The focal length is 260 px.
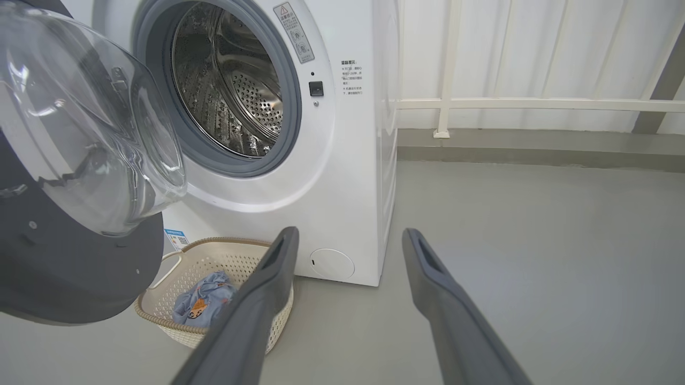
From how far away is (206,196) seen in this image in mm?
598

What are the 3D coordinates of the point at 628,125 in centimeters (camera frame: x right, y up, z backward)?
(123.7, 27.3, -109.4)

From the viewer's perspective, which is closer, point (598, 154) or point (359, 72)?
point (359, 72)

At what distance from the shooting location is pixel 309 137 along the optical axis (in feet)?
1.519

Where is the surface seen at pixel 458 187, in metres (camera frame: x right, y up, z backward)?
(0.432, 0.004, -0.989)

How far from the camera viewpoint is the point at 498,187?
97.0 cm

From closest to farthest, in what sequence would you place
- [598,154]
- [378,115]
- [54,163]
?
[54,163]
[378,115]
[598,154]

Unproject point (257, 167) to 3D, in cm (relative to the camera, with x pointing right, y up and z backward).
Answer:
(-16.9, 4.3, -53.4)

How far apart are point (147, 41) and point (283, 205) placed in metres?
0.367

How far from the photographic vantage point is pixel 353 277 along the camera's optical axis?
0.605 meters

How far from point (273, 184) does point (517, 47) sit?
1.084m

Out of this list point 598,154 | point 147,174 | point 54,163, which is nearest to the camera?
point 54,163

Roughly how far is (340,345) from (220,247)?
357 mm

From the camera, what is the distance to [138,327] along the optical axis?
23.42 inches

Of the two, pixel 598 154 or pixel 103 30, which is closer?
pixel 103 30

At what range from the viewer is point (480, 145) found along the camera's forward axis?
1.137 m

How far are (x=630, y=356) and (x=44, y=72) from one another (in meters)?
0.917

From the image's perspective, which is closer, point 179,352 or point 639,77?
point 179,352

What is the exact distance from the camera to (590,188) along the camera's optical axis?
2.965 feet

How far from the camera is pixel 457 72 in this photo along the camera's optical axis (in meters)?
1.117

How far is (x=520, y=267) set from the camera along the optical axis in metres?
0.646

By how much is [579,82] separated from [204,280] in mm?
1448

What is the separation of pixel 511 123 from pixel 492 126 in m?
0.081
